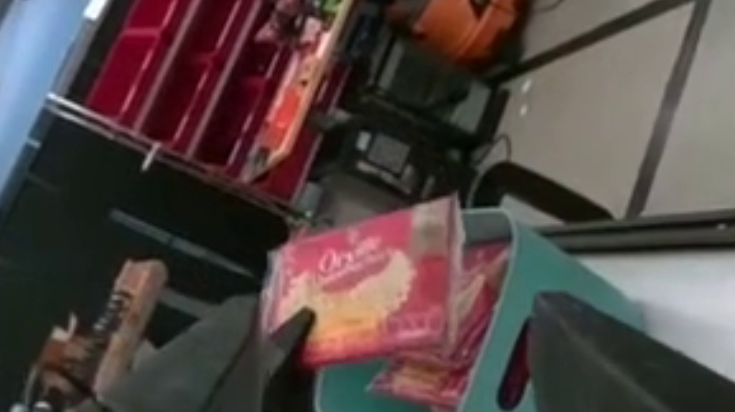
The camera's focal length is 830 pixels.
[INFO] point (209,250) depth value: 4.5 metres.
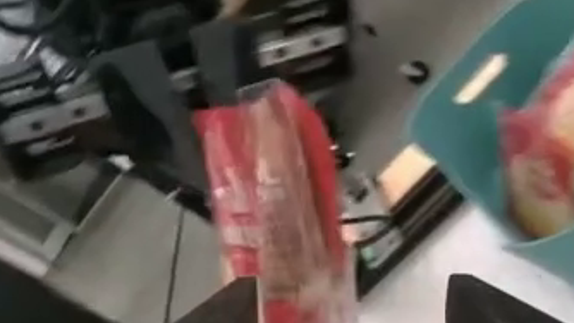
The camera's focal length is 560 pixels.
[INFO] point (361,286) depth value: 0.6 metres.
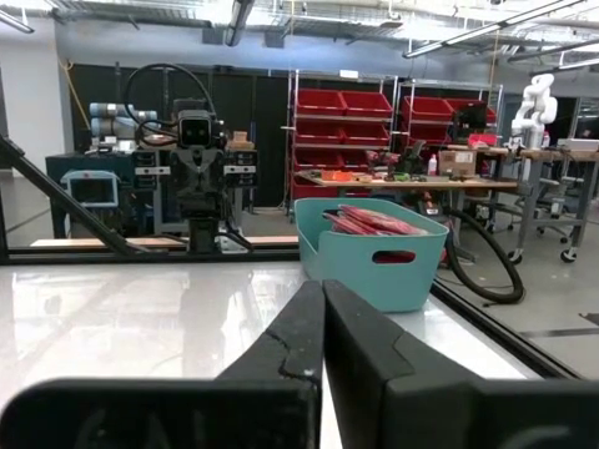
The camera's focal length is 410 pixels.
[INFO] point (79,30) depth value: 4.7 metres.
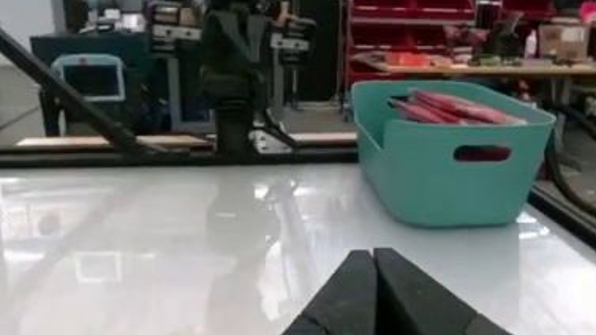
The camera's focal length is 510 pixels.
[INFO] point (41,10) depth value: 4.6 metres.
